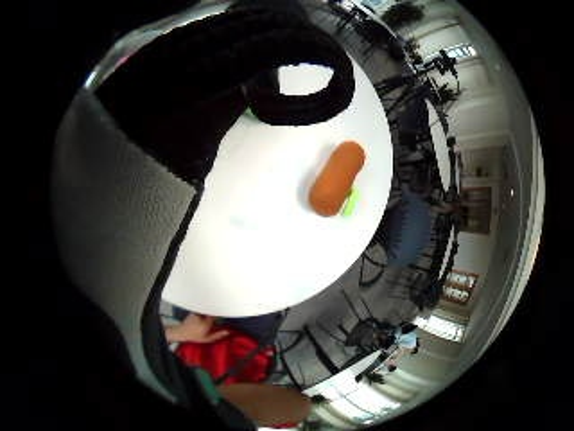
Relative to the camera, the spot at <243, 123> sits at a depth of 0.255 m.
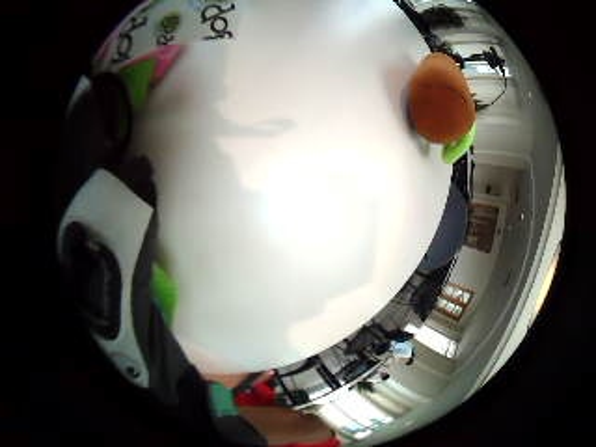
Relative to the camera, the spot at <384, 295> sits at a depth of 0.155 m.
